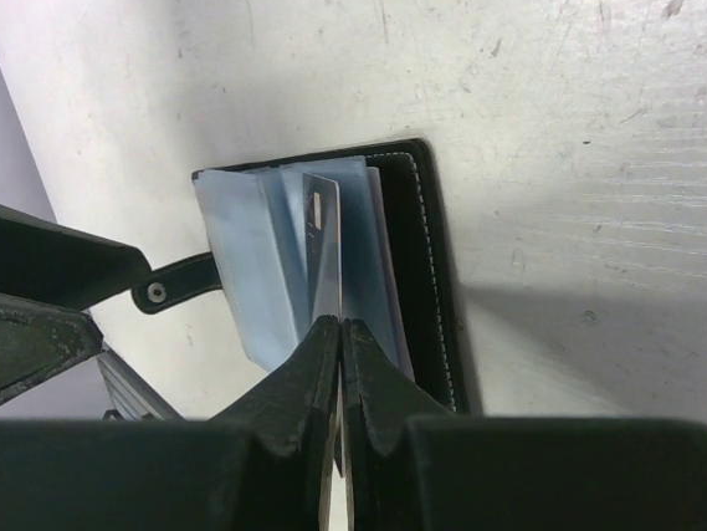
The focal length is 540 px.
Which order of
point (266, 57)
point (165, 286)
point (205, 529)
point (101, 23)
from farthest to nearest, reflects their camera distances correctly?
1. point (101, 23)
2. point (165, 286)
3. point (266, 57)
4. point (205, 529)

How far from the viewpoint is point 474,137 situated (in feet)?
0.434

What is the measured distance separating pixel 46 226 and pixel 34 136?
17.48 inches

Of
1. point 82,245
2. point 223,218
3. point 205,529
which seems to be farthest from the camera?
point 223,218

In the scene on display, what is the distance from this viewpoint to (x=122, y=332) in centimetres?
57.2

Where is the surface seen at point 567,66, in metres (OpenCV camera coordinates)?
(0.043, -0.040, 0.108)

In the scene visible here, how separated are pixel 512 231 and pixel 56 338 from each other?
0.433 ft

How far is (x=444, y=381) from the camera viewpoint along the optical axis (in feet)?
0.536

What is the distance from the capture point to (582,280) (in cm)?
12.3

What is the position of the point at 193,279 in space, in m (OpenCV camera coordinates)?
(-0.083, 0.007, 0.278)

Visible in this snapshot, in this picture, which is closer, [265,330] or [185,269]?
[265,330]

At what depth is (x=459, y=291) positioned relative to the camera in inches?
6.11

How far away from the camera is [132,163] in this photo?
0.342m

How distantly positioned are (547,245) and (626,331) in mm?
25

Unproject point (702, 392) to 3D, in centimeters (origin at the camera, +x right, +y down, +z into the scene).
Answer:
(7.2, 2.6, 11.0)

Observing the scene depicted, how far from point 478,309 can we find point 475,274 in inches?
0.42

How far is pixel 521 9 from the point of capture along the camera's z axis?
11.2 cm

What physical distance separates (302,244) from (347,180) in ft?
0.150

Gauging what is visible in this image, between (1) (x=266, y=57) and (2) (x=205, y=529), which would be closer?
(2) (x=205, y=529)

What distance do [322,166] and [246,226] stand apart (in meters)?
0.063

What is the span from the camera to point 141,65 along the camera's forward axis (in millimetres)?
277

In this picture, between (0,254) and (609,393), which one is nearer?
(609,393)

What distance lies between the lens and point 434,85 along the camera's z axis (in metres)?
0.136
